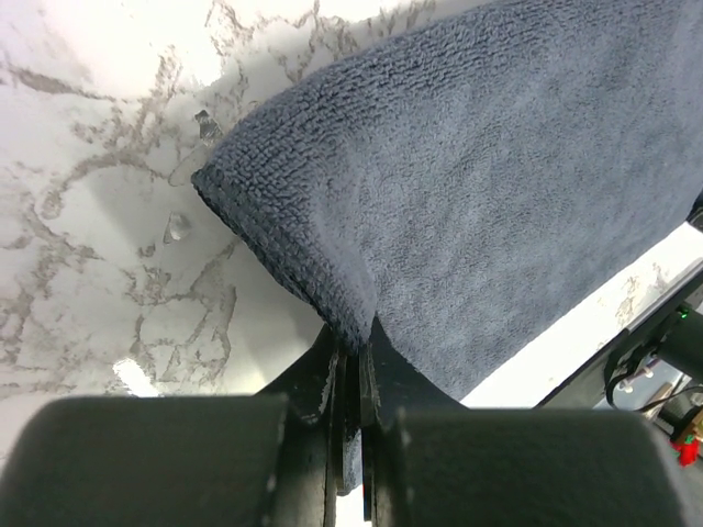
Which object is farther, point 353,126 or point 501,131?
point 501,131

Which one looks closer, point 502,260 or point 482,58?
point 482,58

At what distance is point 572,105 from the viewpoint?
153mm

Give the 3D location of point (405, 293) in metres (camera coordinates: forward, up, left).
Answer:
(0.152, -0.010, -0.017)

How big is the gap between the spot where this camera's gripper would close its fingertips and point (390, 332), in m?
0.02

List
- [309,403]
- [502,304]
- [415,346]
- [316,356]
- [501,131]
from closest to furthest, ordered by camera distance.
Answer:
1. [309,403]
2. [316,356]
3. [501,131]
4. [415,346]
5. [502,304]

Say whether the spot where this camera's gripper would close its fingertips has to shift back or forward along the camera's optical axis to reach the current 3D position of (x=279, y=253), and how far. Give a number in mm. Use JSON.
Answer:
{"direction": "back", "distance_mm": 51}

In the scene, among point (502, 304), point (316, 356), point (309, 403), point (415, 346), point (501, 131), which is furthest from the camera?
point (502, 304)

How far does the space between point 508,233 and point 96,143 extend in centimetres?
14.1

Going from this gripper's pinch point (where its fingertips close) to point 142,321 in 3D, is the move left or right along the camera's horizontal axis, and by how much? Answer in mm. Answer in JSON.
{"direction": "left", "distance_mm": 53}

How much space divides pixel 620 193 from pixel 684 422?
392mm

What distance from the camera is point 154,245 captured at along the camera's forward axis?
101 millimetres

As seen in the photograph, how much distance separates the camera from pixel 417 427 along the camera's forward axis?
1.28 inches

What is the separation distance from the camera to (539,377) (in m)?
0.33

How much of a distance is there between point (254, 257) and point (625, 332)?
0.41 metres

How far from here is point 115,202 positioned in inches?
3.59

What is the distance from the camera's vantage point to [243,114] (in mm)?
98

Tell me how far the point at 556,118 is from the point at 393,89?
0.252 ft

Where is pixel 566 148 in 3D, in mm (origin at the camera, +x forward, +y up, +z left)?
(166, 45, -81)

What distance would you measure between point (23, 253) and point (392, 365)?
79 mm

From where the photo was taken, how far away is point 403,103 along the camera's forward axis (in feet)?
0.36

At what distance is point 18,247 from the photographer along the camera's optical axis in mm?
85

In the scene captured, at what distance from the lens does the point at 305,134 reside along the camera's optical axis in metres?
0.10

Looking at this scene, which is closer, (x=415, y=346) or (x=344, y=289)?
(x=344, y=289)

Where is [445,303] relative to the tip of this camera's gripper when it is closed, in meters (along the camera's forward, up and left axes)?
(0.019, 0.004, -0.036)

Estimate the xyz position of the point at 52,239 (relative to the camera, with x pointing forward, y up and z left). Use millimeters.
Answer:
(88, 5, 63)

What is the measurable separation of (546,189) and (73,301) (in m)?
0.16
